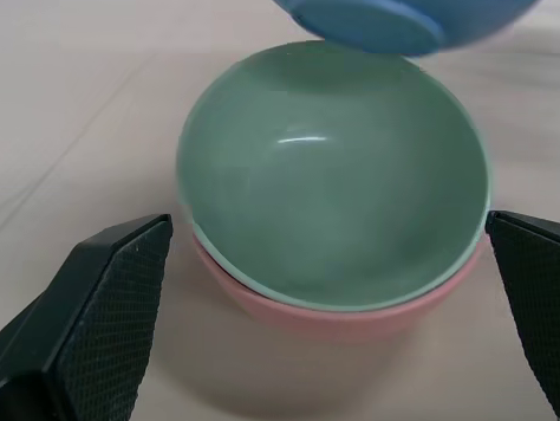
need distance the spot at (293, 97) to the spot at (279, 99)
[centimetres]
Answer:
0.7 centimeters
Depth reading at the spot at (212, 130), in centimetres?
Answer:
20.8 centimeters
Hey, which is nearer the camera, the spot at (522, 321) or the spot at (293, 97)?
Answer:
the spot at (522, 321)
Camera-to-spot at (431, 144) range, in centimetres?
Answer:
21.0 centimeters
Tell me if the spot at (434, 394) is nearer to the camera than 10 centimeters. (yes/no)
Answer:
no
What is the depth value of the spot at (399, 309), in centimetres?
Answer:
15.6 centimeters
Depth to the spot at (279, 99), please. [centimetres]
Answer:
22.7 centimeters
